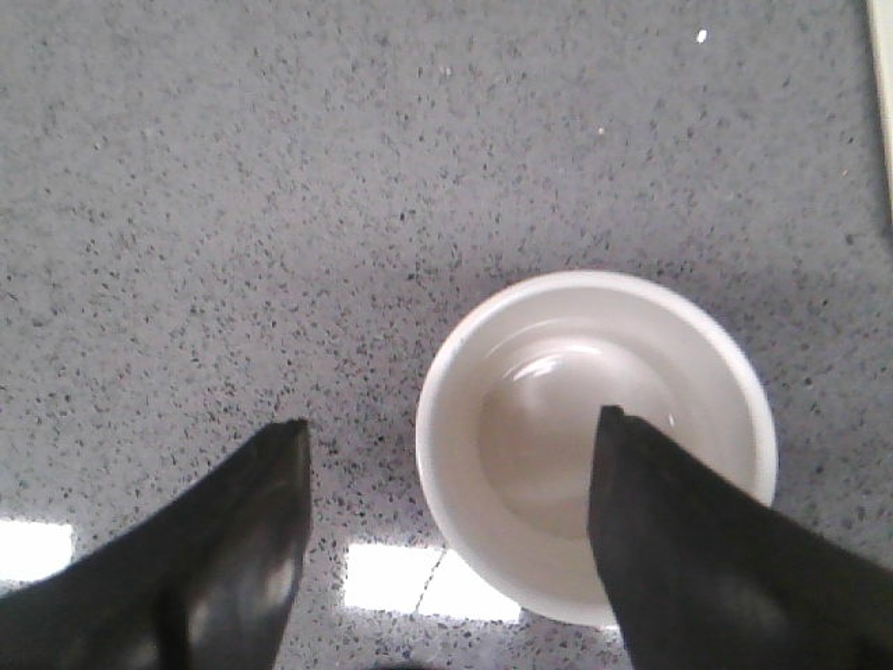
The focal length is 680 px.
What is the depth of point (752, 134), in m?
0.287
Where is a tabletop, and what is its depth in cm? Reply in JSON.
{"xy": [406, 578], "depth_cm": 26.4}
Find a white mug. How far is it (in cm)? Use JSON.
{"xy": [558, 420], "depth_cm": 26.7}
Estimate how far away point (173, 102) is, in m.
0.328
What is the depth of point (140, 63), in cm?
33.6
